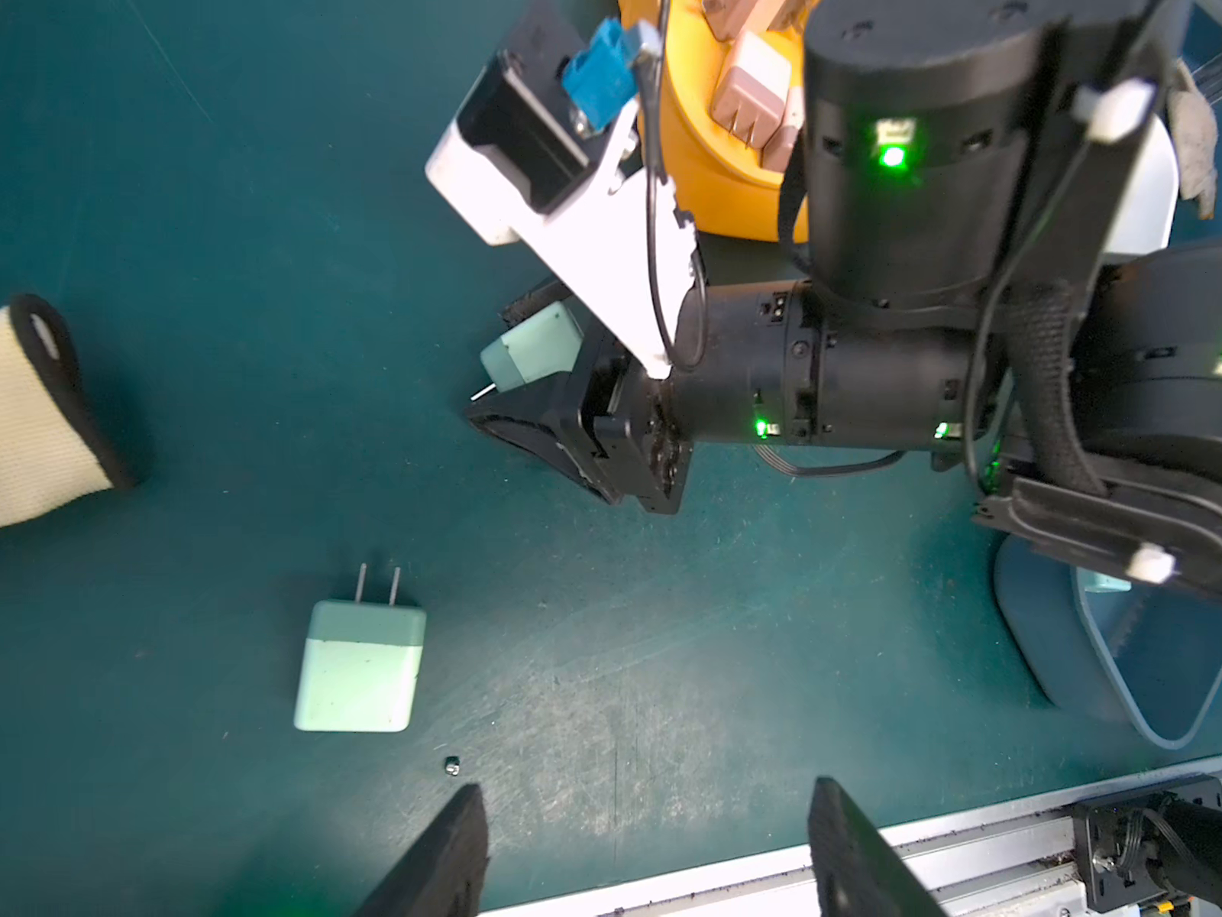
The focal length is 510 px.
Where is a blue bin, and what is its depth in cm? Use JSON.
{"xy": [1103, 670], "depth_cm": 32.7}
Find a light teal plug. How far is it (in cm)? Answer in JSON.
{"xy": [364, 641], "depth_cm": 20.0}
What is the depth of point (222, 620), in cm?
20.4
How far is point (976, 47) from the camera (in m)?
0.092
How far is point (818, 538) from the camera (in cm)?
31.8
